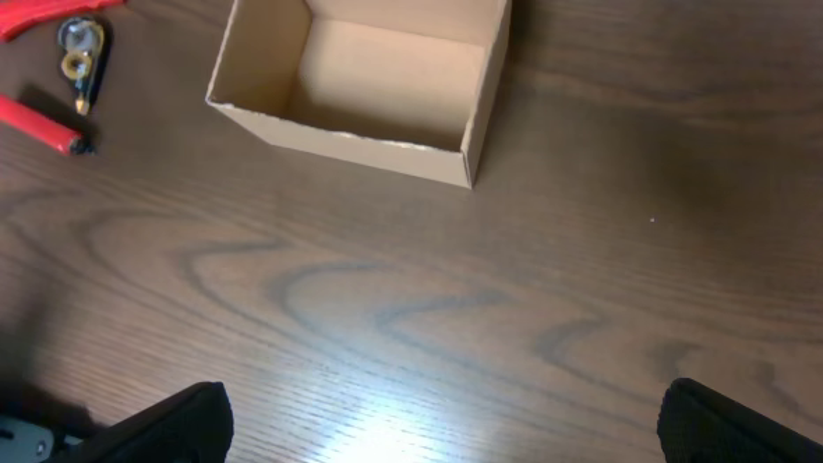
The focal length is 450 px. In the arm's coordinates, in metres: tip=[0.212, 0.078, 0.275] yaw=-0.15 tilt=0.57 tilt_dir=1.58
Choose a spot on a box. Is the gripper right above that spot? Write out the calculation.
Box: at (357, 78)
Where the gripper would land: (479, 336)
Offset right in the image ≈ -0.110 m
Offset up in the image ≈ 0.232 m
Image right, in the arm's axes = (cos(yaw), sin(yaw)) = (cos(-0.15), sin(-0.15)) = (0.989, -0.149)
Image up, in the arm's axes = (-sin(yaw), cos(yaw)) = (0.149, 0.989)
Move = offset right × image right + offset up × image up = -0.110 × (0.989, -0.149) + 0.232 × (0.149, 0.989) = (-0.074, 0.246) m
New position = tip + move = (0.212, 0.078) + (-0.074, 0.246) = (0.138, 0.324) m
Length of the move = √((-0.074)² + 0.246²) = 0.257 m
Lined up (within 0.02 m)? 0.257 ≥ 0.02, so no
